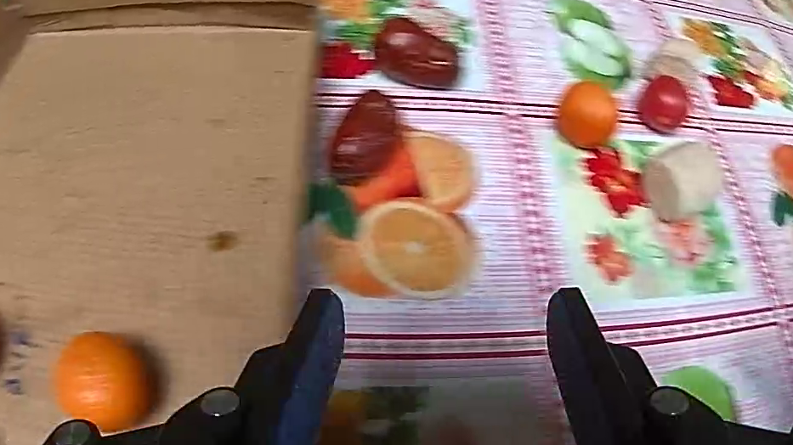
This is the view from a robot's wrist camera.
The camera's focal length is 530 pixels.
Would the small orange at column 99, row 371 be on the right or left hand side of a person looking over the camera's shoulder?
left
If the small orange at column 99, row 371 were perfectly sharp in this shot, would any blur on the smooth orange at column 586, row 118 come from it being behind the focus or in front of the focus?
behind the focus
To stop the red tomato-like fruit at column 665, row 103 from being pushed sideways into the small orange at column 99, row 371, which side of the red tomato-like fruit at column 665, row 103 should a stopper go on, right or left, as the camera sees it?
left
Scanning upward from the bottom edge of the image, which of the small orange at column 99, row 371 or the red tomato-like fruit at column 665, row 103 do you hit last?
the red tomato-like fruit
